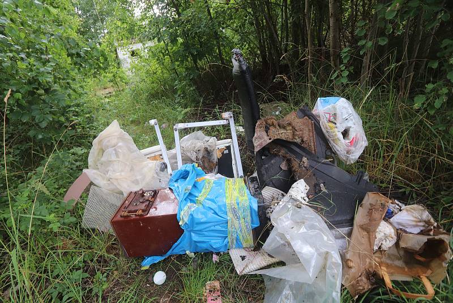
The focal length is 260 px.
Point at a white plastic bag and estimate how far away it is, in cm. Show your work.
Position in the image: (122, 164)
Edge pixels: (92, 147), (166, 186)
Size in the image = sqrt((166 - 92)^2 + (186 - 147)^2) = 84 px
True size: about 41.1 cm
Depth = focal length * true size / size in the image = 260 * 41.1 / 84 = 127.2 cm
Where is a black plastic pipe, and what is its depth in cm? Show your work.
Position in the image: (246, 96)
Edge pixels: (238, 49), (253, 150)
Size in the image = sqrt((253 - 238)^2 + (150 - 49)^2) = 102 px
True size: about 50.3 cm
Depth = focal length * true size / size in the image = 260 * 50.3 / 102 = 128.2 cm
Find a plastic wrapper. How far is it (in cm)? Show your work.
Position in the image: (210, 213)
Edge pixels: (149, 239), (253, 197)
Size in the image = sqrt((253 - 149)^2 + (239 - 197)^2) = 112 px
True size: about 44.7 cm
Depth = focal length * true size / size in the image = 260 * 44.7 / 112 = 103.8 cm
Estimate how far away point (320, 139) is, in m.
1.165
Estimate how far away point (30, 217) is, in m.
1.080
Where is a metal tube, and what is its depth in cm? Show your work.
Position in the image: (234, 142)
Edge pixels: (228, 112), (242, 177)
Size in the image = sqrt((242 - 228)^2 + (177 - 112)^2) = 66 px
True size: about 35.8 cm
Depth = focal length * true size / size in the image = 260 * 35.8 / 66 = 141.0 cm
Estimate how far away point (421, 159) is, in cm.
118.9
